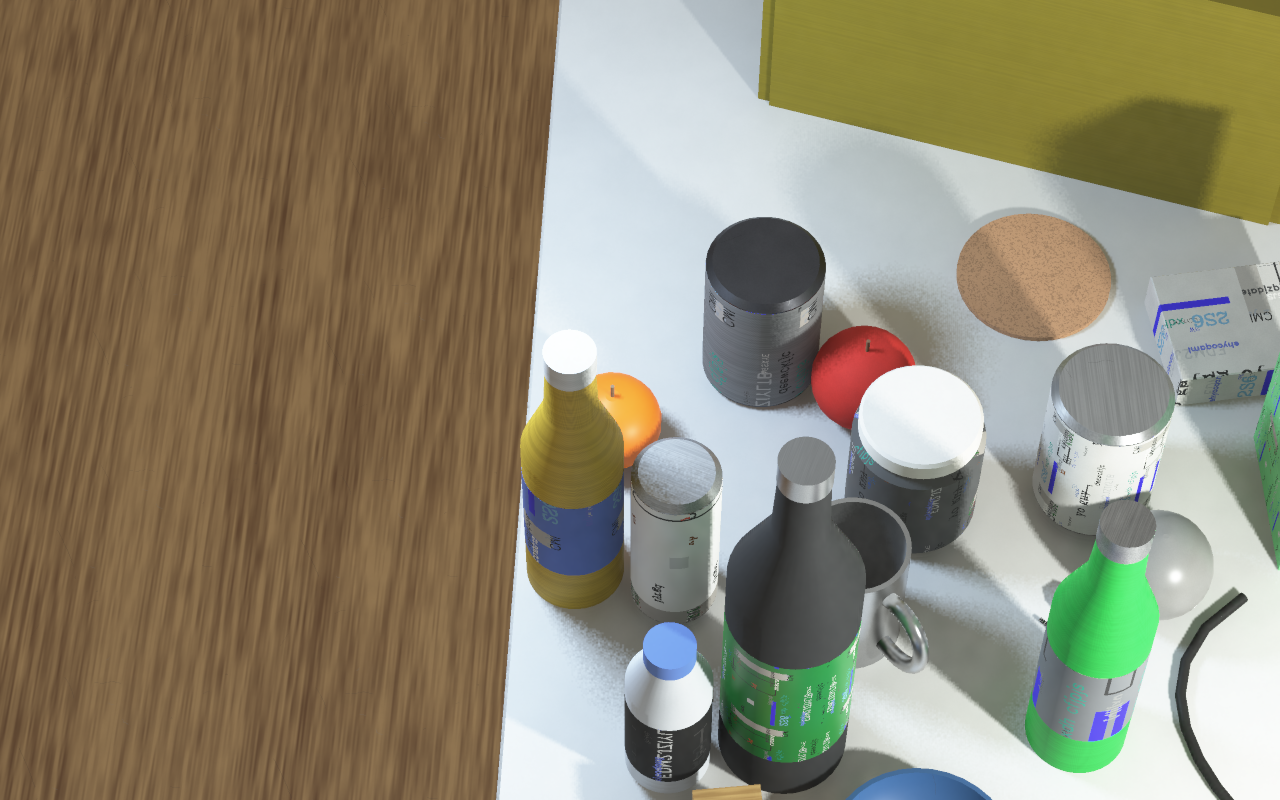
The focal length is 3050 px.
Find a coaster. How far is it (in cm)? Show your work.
Pixel: (1033, 277)
Edge pixels: (956, 277), (1110, 277)
Span in pixels = 1110 - 956 = 154 px
Physical span ~ 10.1 cm
Distance = focal length * physical span / span in pixels = 3050 * 10.1 / 154 = 200.0 cm
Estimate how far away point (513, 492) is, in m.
2.816
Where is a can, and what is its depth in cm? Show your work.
Pixel: (675, 529)
Edge pixels: (631, 530), (719, 530)
Span in pixels = 719 - 631 = 88 px
Physical span ~ 5.1 cm
Distance = focal length * physical span / span in pixels = 3050 * 5.1 / 88 = 176.8 cm
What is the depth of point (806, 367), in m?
1.926
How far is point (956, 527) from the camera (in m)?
1.870
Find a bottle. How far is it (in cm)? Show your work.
Pixel: (1096, 647)
Edge pixels: (1047, 623), (1150, 648)
Span in pixels = sqrt((1150 - 1047)**2 + (648 - 623)**2) = 106 px
Physical span ~ 5.8 cm
Distance = focal length * physical span / span in pixels = 3050 * 5.8 / 106 = 166.9 cm
